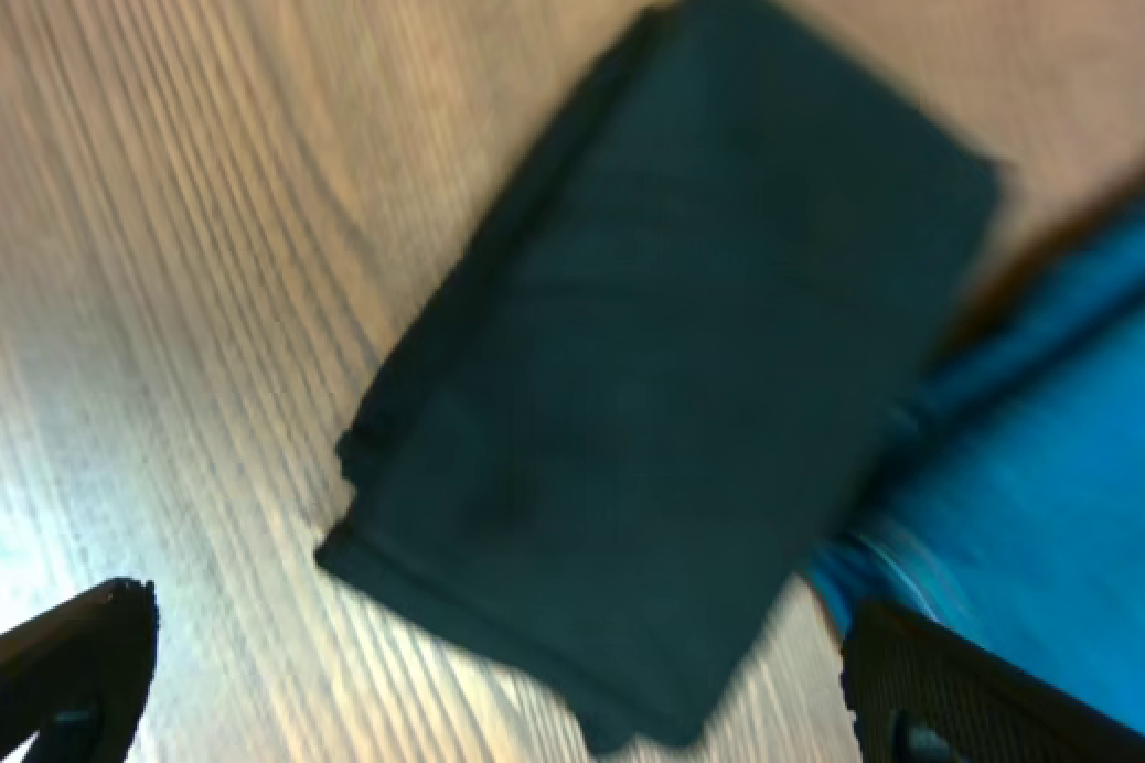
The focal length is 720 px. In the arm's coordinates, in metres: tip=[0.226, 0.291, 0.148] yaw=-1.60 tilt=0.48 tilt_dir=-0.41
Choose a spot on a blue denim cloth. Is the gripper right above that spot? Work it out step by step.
Blue denim cloth: pixel (1026, 530)
Where the gripper would land: (417, 474)
Offset right in the image ≈ 0.193 m
Offset up in the image ≈ -0.019 m
Image right, in the arm's axes = (cos(yaw), sin(yaw)) = (cos(-1.60), sin(-1.60)) = (-0.029, -1.000)
Image up, in the arm's axes = (-sin(yaw), cos(yaw)) = (1.000, -0.029)
Move = offset right · image right + offset up · image up = 0.193 · (-0.029, -1.000) + (-0.019) · (1.000, -0.029) = (-0.025, -0.192) m
New position = tip + move = (0.226, 0.291) + (-0.025, -0.192) = (0.201, 0.099) m
Distance to move = √((-0.025)² + (-0.192)²) = 0.194 m
Lined up (within 0.02 m)? 0.194 ≥ 0.02, so no
